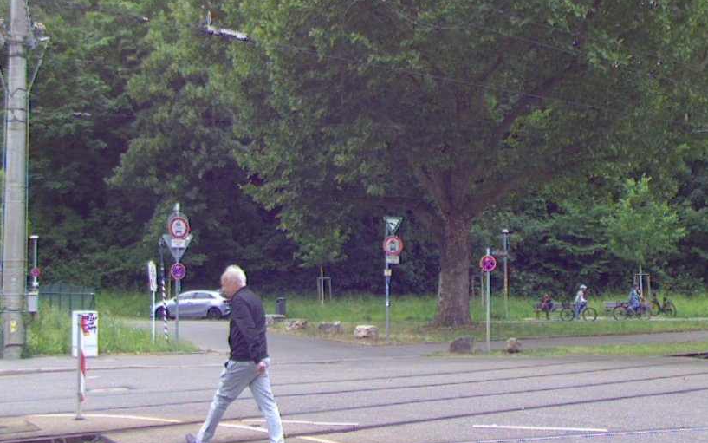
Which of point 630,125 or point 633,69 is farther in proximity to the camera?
point 630,125

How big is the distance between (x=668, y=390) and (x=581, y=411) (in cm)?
279

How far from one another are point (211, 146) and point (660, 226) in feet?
77.5

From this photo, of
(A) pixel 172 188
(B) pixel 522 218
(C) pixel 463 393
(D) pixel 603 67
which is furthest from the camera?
(B) pixel 522 218

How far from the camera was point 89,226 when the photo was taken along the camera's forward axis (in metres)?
51.8

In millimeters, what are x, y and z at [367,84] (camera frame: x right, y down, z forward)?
(378, -3711, 24272)

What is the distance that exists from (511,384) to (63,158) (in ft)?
145

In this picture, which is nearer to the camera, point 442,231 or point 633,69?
point 633,69

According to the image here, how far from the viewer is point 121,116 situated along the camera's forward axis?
5151 centimetres

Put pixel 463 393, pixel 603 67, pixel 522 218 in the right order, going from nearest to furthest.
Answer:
pixel 463 393, pixel 603 67, pixel 522 218

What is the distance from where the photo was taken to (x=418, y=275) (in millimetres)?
52319

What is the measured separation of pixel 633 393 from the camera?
1223 cm

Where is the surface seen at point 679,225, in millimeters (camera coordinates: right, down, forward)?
(18973, 247, 50498)

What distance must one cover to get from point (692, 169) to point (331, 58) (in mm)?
35375

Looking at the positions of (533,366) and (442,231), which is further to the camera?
(442,231)

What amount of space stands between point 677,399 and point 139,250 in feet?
136

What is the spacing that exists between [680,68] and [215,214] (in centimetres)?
2706

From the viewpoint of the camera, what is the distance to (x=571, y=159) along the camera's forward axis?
2859 cm

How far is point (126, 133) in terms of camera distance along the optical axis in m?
51.0

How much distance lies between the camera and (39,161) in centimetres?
4894

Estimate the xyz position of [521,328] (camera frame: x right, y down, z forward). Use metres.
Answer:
(5.55, 3.44, 28.52)

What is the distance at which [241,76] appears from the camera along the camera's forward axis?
32.5m

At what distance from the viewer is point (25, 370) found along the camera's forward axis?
15.7m
